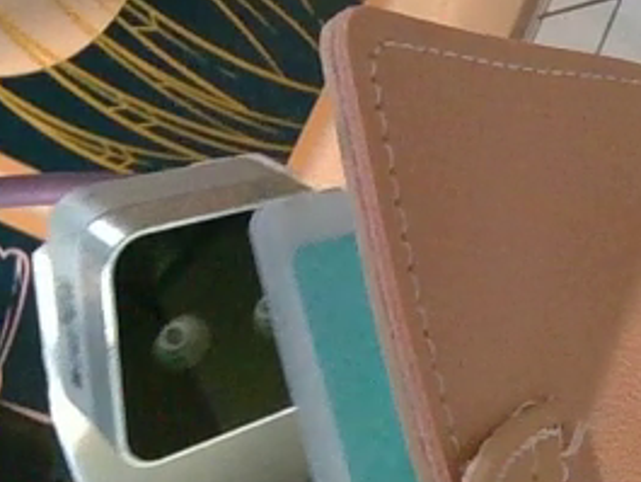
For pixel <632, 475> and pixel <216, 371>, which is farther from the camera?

pixel <216, 371>

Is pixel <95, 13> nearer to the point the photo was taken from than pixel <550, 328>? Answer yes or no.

no

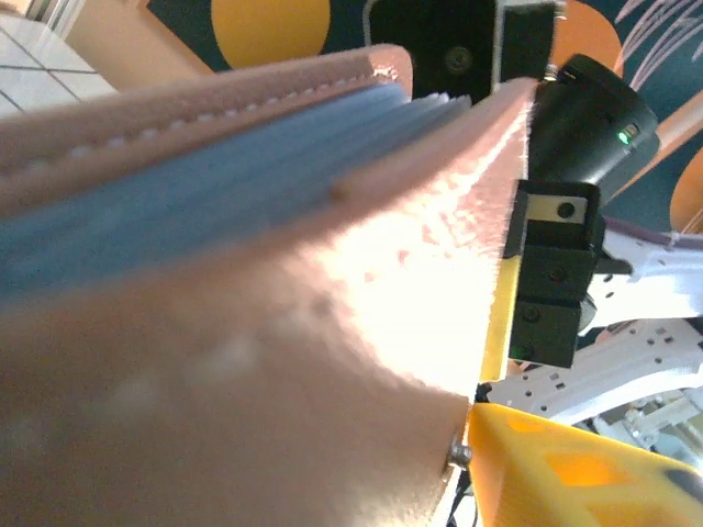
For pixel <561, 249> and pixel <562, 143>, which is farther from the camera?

pixel <562, 143>

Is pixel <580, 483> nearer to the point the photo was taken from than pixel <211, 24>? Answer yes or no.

yes

